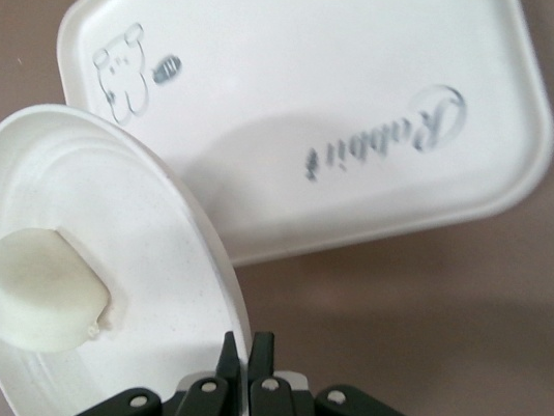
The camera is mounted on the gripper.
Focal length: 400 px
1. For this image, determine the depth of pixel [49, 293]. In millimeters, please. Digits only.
195
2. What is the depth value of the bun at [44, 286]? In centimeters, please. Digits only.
19.6
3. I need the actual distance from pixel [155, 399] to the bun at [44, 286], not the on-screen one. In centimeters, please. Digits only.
11.9
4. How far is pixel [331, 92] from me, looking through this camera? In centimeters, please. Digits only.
21.5
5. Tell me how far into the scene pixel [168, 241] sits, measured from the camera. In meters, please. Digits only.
0.182
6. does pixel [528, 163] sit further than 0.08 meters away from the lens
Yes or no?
yes
